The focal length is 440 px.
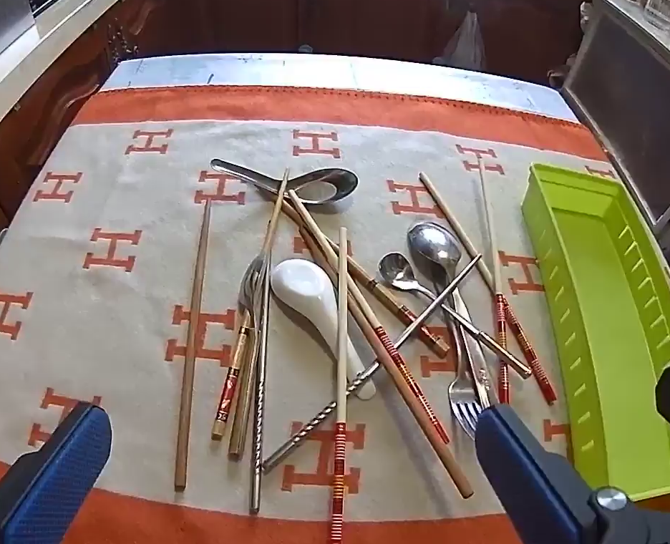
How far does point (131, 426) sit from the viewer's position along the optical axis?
0.25 m

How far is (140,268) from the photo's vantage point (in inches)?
12.63

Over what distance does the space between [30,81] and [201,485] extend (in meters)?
0.47

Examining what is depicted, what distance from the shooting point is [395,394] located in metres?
0.28

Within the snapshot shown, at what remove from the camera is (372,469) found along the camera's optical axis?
0.813 ft

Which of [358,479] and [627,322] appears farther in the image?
[627,322]

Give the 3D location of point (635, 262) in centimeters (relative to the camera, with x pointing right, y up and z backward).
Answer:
(28.7, 0.9, -34.8)

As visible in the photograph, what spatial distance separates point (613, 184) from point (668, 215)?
1.697ft

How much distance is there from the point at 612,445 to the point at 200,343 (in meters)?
0.31

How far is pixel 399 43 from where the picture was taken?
3.443 feet

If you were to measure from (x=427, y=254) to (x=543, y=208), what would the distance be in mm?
115

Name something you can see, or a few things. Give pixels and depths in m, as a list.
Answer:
- cloth (134, 282): 0.313 m
- table (235, 67): 0.528 m

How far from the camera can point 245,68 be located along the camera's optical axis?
530 mm

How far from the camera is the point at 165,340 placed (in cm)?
28.7

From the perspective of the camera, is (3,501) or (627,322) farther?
(627,322)

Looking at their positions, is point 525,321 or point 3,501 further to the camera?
point 525,321

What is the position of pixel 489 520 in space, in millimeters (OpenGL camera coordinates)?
(100, -153, -230)

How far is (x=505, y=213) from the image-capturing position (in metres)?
0.40
